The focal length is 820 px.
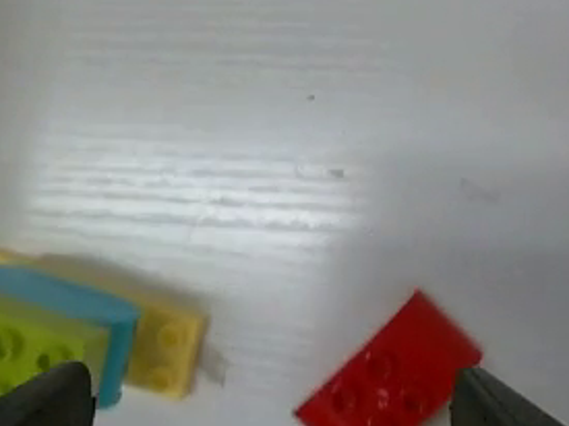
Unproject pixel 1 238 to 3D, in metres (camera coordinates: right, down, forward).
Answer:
(-0.107, 0.010, 0.307)

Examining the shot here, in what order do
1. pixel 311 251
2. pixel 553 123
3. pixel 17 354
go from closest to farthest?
pixel 17 354
pixel 553 123
pixel 311 251

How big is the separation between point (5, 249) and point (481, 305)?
6.92 inches

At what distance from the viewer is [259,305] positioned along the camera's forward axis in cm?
28.7

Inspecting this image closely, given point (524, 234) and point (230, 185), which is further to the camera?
point (230, 185)

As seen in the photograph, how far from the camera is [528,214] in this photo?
0.868 feet

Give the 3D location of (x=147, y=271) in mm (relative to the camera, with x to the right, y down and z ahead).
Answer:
(-49, 22, 295)

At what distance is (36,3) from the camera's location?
0.30 metres

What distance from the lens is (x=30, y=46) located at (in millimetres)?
299

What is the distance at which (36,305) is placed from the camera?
0.25 meters

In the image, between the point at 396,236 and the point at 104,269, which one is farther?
the point at 104,269

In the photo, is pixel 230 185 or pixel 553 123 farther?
pixel 230 185

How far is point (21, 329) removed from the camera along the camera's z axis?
9.19 inches

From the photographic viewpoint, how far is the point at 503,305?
0.27 m

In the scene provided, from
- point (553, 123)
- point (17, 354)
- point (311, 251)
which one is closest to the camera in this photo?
point (17, 354)

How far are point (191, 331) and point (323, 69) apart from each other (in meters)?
0.10

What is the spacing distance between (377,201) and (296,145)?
33 mm

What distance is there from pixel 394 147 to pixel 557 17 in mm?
65

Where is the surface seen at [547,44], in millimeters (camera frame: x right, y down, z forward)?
(83, -53, 260)

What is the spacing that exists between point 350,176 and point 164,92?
72 millimetres

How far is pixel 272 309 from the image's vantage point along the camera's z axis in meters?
0.29

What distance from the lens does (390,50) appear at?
271mm

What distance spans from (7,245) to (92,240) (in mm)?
35
